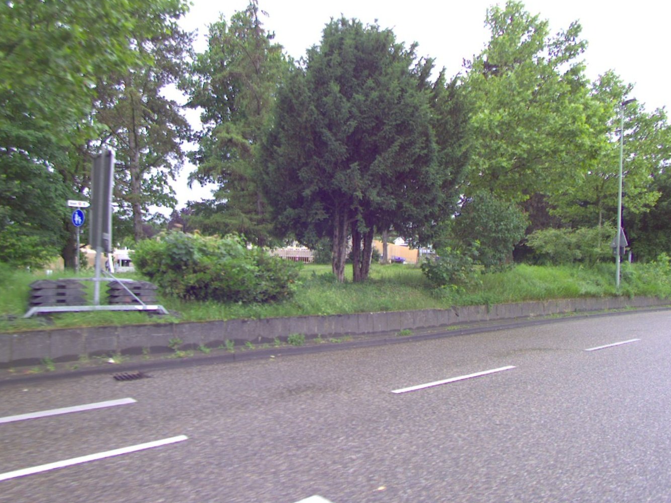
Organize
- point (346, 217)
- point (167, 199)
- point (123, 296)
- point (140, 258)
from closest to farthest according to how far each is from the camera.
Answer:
point (123, 296), point (140, 258), point (346, 217), point (167, 199)

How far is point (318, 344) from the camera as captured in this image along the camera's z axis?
10101mm

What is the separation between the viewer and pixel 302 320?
34.3 ft

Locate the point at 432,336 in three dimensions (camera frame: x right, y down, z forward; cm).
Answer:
(235, 202, 1241)

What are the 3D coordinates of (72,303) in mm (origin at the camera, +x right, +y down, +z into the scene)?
(-4263, 814, 7814)

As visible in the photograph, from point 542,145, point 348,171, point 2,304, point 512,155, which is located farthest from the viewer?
point 512,155

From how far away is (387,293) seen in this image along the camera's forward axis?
1391cm

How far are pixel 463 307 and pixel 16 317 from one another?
1111 centimetres

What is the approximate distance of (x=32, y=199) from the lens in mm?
22228

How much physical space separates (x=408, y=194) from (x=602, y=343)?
5527 millimetres

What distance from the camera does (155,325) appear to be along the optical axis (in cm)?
827

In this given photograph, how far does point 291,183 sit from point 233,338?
5.70 m

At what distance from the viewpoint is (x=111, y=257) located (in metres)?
8.20

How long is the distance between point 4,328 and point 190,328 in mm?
2885

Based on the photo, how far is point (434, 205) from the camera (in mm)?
13705

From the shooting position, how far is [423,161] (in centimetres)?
1315

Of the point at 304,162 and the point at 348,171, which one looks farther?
the point at 304,162

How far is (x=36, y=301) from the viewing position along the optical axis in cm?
748

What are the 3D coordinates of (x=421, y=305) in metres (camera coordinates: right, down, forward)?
(2.25, 1.37, 13.41)

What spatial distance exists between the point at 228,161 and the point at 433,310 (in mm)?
14147

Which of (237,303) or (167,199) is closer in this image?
(237,303)

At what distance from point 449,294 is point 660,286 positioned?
53.6 feet
